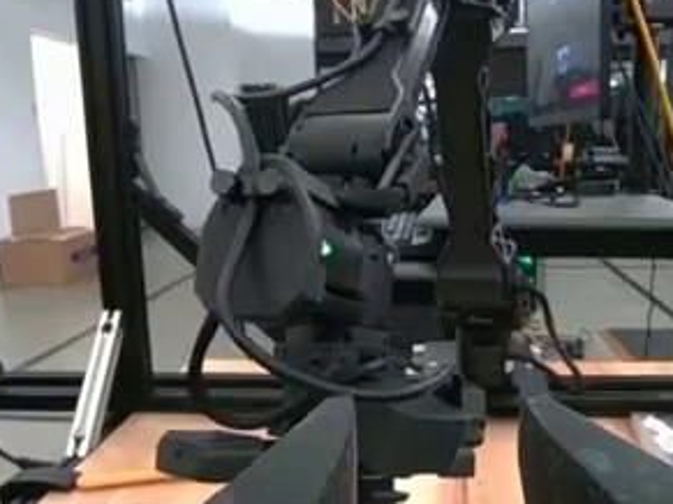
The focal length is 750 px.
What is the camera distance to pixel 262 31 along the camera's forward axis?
5.585 metres

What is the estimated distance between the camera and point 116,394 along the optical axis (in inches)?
30.72

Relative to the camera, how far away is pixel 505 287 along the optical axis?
27.23 inches

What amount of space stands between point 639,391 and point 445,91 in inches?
15.67

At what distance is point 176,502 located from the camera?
0.588m

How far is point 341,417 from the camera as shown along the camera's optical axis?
9.6cm

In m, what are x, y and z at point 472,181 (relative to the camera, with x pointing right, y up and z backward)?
(0.121, 0.062, -0.661)

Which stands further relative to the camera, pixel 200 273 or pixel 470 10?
pixel 470 10

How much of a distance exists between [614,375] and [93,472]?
55.4 centimetres

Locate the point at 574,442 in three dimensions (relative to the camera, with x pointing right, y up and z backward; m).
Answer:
(0.028, -0.022, -0.084)

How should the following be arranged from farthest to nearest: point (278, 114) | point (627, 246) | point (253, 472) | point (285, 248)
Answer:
point (627, 246)
point (278, 114)
point (285, 248)
point (253, 472)

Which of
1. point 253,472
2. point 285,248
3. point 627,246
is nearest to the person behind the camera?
point 253,472

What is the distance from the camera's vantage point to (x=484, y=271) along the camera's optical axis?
68.9cm

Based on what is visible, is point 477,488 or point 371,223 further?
point 477,488

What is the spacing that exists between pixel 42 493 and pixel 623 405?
0.561 m

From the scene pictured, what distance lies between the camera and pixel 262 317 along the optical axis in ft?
1.091

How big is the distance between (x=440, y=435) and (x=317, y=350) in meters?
0.077

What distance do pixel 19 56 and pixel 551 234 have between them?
5.211 m

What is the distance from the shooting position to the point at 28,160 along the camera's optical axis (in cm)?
559.5

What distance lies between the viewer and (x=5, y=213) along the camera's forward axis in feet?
17.713

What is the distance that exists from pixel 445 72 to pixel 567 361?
39.7 cm

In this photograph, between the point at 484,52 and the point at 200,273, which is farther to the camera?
the point at 484,52

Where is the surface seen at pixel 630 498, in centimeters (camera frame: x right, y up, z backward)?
(2.8, -2.4, -7.0)
